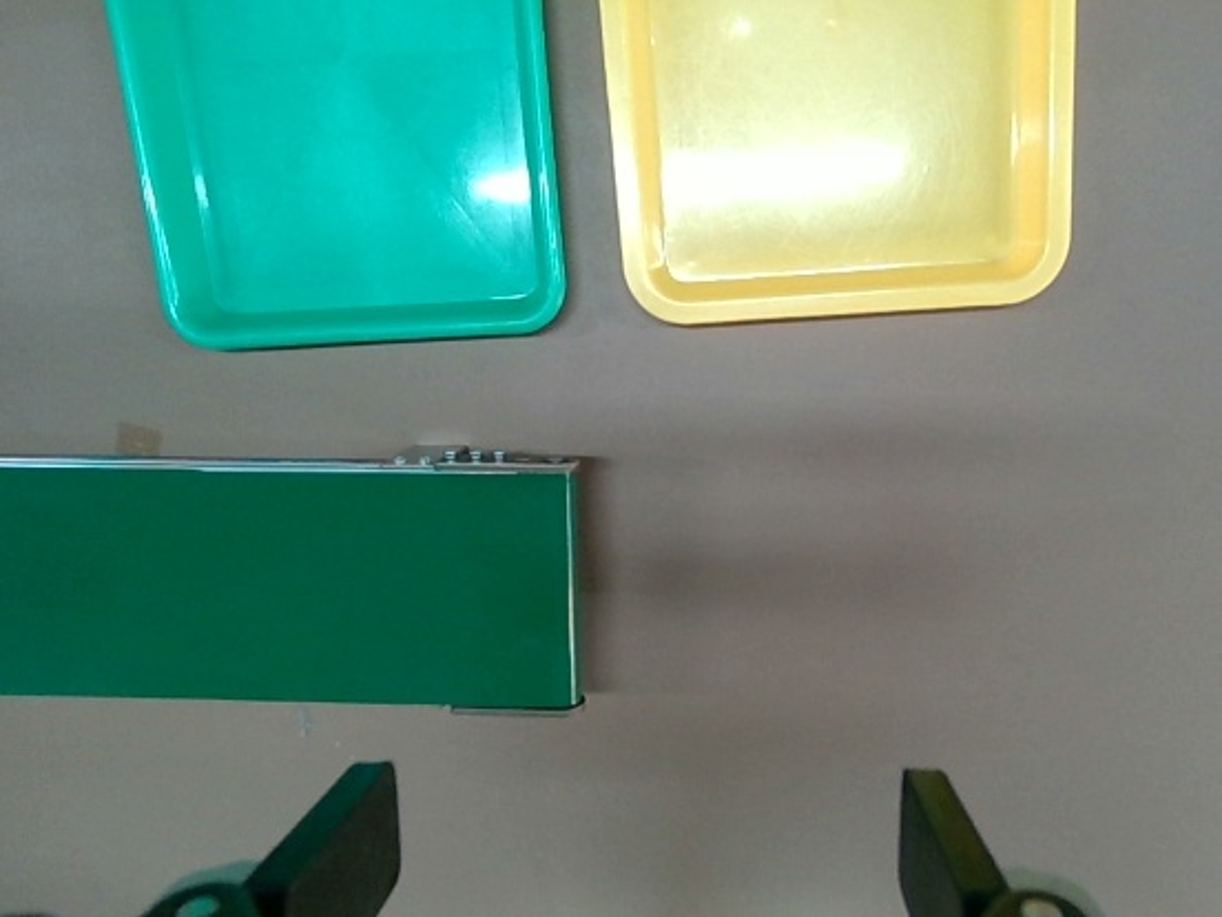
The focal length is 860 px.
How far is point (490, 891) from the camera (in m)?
0.64
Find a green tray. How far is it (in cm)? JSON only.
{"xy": [342, 102], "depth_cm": 52.1}
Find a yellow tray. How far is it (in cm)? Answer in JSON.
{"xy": [844, 114], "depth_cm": 51.5}
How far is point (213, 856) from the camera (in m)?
0.64
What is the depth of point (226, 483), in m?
0.50
